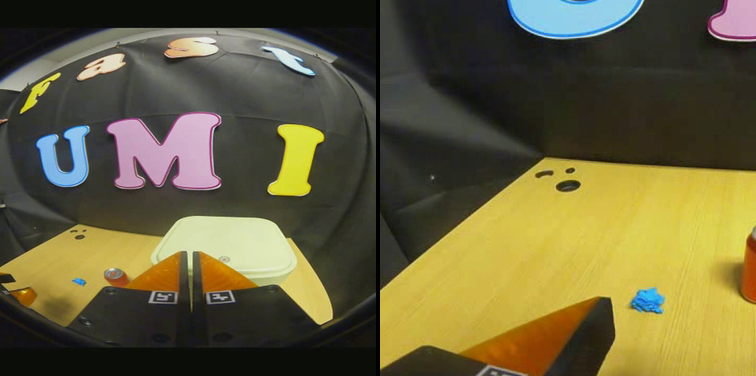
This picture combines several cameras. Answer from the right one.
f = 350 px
Which of these two is further from the camera: the wooden table at pixel (612, 238), the small blue crumpled paper at pixel (647, 301)?
Answer: the wooden table
Distance, the small blue crumpled paper at pixel (647, 301) to the wooden table at pixel (612, 238)? A rough figure will do.
Answer: 181 mm
Tell me the distance from the viewpoint to point (591, 352). A rough figure will do.
Answer: 126 mm
quick q: point (584, 142) farther from cam than point (723, 118)?
Answer: yes
What's the camera's distance to point (708, 162)? A rough figure will do.
Answer: 701 mm
Please tell me the depth of point (593, 17) as seen from the camera. A rough figure will do.
Answer: 578 mm
